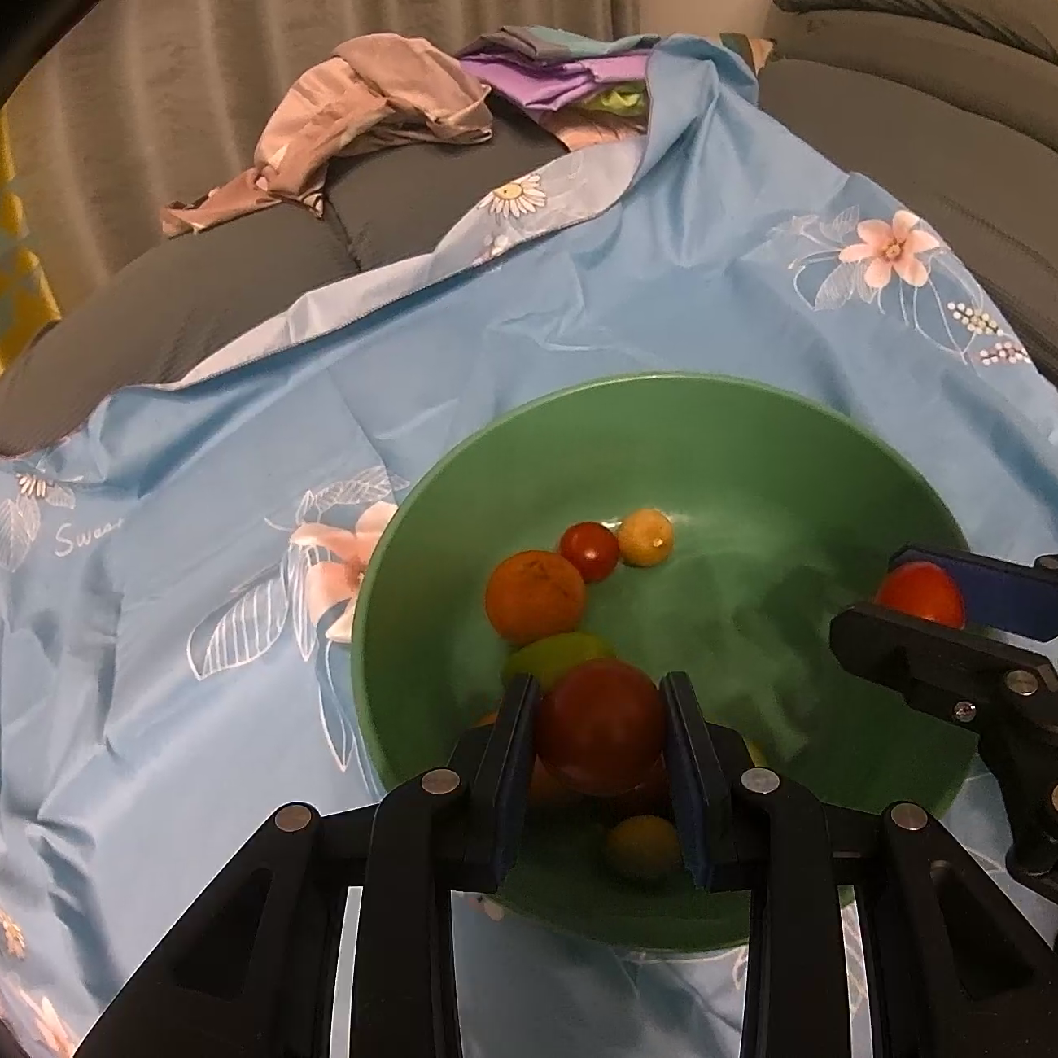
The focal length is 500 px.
object width the yellow fruit at x=644, y=536: 26 millimetres
closer: the yellow fruit at x=644, y=536 or the blue cloth at x=198, y=455: The yellow fruit
farther from viewpoint the small red tomato at x=590, y=552 vs the dark red tomato at x=601, y=732: The small red tomato
distance camera to the green bowl at x=671, y=382: 202 millimetres
Euclidean the small red tomato at x=590, y=552–the yellow fruit at x=644, y=536: 25 millimetres
